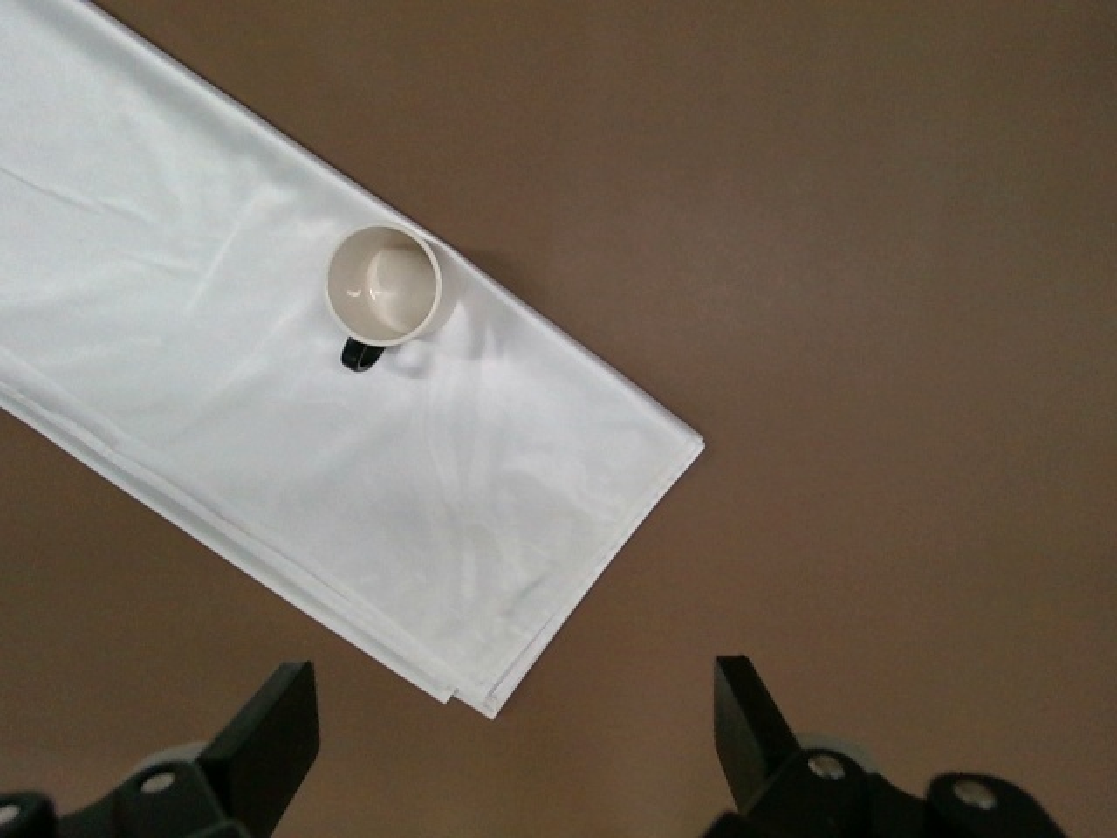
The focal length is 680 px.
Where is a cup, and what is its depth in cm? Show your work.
Location: (386, 292)
Edges: (362, 228), (400, 343)
Apparent size = √((400 - 362)² + (343 - 228)²) = 121 px
Real size ≈ 10.1 cm
Distance = focal length × real size / apparent size = 680 × 10.1 / 121 = 56.8 cm
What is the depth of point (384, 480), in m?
0.627
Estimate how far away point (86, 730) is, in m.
0.674
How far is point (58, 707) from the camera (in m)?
0.671
